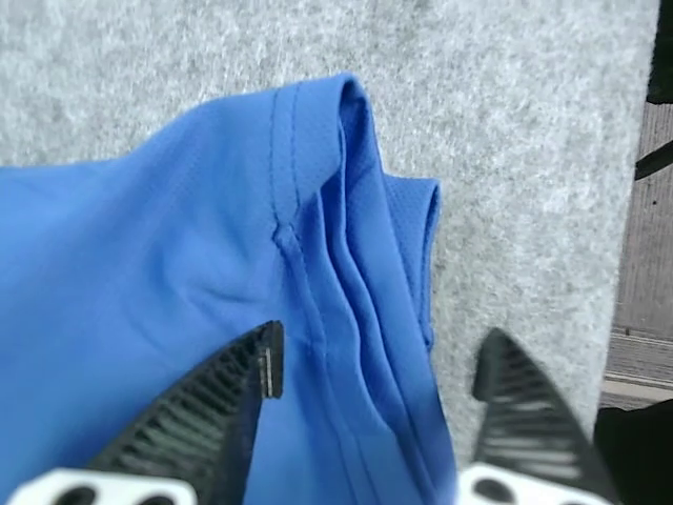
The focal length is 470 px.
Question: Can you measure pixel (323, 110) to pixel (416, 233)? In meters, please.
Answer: 0.044 m.

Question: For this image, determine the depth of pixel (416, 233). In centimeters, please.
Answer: 13.9 cm.

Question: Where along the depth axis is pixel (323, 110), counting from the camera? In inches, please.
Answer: 5.0 in.

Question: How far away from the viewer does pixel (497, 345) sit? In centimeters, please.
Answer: 10.8 cm.

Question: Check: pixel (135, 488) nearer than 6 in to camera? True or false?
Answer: True.

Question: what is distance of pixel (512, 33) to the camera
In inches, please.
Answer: 6.1 in.

